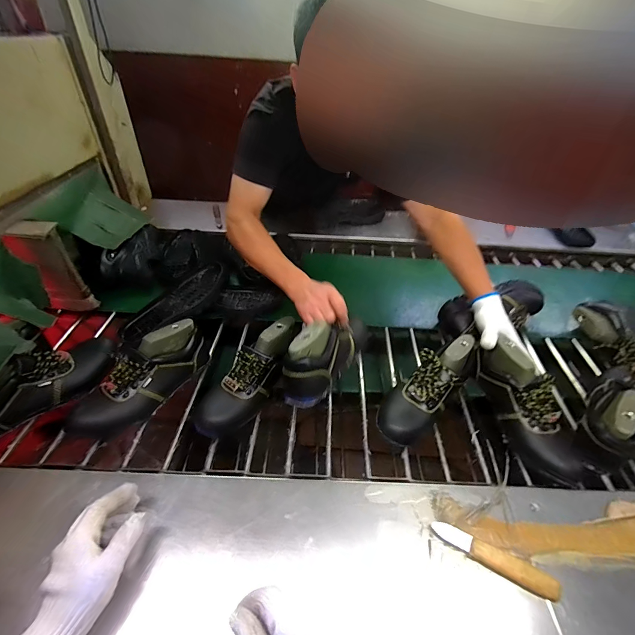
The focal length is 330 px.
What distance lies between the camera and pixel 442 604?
43.1 centimetres

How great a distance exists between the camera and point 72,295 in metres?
0.80

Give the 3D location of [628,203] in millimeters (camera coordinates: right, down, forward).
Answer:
(1046, -385, 1126)

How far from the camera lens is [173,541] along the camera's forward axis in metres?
0.47

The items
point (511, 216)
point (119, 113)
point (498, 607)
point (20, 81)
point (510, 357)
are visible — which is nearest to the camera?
point (498, 607)

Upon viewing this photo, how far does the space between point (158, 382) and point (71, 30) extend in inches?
35.54

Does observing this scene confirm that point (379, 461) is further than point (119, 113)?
No

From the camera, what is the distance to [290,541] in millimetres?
472

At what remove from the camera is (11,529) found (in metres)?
0.47

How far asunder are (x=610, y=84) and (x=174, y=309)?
56.31 inches

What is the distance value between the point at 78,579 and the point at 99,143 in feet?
3.54

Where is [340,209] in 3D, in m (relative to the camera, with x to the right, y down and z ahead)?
(0.079, -0.381, 1.177)

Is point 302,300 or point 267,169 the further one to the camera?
point 267,169

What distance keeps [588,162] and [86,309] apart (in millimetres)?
1623

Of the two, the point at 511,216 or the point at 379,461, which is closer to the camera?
the point at 379,461

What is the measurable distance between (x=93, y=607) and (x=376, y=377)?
94.9 cm

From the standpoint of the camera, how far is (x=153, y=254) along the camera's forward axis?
3.141 feet

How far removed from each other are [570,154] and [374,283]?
0.86 metres

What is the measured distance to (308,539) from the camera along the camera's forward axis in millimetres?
475

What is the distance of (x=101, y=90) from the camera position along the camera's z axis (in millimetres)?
972

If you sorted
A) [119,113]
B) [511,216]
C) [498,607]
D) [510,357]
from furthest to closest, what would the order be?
[511,216] → [119,113] → [510,357] → [498,607]

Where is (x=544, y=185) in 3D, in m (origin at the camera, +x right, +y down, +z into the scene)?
(0.863, -0.500, 1.270)

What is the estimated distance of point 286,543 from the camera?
0.47 meters
